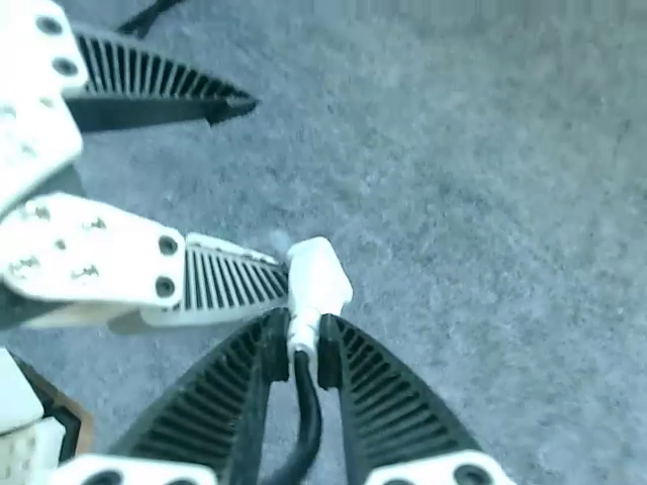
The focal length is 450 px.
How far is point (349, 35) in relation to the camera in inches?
10.09

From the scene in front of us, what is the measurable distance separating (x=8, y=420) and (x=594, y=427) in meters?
0.272

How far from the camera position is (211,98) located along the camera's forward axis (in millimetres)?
155

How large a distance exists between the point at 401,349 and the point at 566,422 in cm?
8.2

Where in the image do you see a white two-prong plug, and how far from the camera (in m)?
(318, 275), 0.142 m

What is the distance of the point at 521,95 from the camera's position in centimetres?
24.5

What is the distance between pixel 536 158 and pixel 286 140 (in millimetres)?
132

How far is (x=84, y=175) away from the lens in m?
0.250

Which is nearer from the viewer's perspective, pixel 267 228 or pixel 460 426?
pixel 460 426

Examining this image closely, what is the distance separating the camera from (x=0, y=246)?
97 millimetres

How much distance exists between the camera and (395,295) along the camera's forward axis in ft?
0.748

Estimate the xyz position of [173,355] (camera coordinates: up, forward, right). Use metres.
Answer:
(-0.056, 0.227, -0.080)

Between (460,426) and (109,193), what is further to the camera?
(109,193)

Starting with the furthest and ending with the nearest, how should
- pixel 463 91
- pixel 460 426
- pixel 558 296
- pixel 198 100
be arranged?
pixel 463 91
pixel 558 296
pixel 198 100
pixel 460 426

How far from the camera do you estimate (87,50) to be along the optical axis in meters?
0.123

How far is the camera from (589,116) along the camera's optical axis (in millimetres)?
241

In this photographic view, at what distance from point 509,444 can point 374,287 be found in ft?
0.313

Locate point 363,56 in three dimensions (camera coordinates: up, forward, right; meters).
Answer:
(0.104, 0.253, 0.016)
